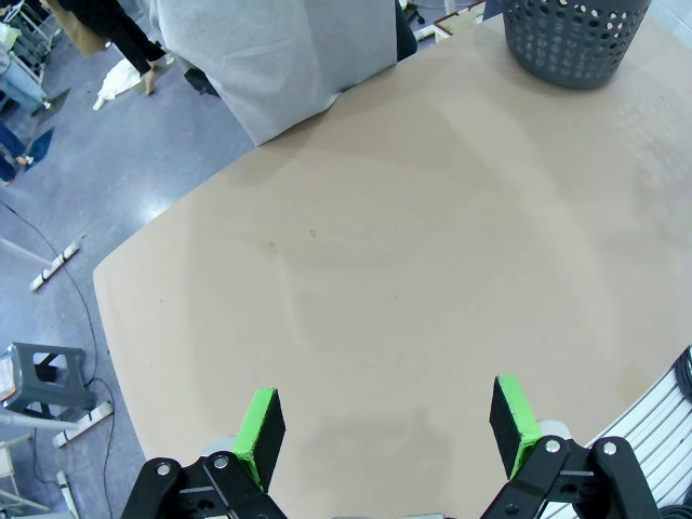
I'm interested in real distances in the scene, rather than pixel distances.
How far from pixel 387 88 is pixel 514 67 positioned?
0.672 feet

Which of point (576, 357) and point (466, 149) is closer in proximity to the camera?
point (576, 357)

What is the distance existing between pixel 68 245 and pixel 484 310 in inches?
87.75

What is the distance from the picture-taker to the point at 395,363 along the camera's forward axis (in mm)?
425

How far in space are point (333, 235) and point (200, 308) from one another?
0.680 feet

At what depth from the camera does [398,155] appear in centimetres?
50.9

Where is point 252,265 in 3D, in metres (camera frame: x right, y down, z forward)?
(-0.122, 0.001, 0.507)

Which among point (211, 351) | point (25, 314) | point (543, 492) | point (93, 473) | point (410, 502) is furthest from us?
point (25, 314)

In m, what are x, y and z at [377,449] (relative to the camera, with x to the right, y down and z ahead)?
(0.036, 0.204, 0.398)

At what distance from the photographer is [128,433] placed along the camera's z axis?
1398mm

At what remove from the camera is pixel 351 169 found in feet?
1.700

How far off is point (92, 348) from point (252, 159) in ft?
5.126

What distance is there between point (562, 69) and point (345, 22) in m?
0.311

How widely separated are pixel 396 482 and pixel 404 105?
0.497 meters

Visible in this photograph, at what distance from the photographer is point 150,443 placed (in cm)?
46.0

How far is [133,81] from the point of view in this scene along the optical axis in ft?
7.007

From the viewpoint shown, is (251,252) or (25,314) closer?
(251,252)

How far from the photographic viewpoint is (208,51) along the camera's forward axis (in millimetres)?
409

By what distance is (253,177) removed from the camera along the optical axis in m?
0.554

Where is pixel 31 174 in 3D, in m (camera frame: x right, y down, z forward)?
(-2.353, -0.679, 2.205)

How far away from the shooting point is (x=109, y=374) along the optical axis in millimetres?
1501

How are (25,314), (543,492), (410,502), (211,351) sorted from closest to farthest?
(543,492)
(410,502)
(211,351)
(25,314)

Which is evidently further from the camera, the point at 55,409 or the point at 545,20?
the point at 55,409
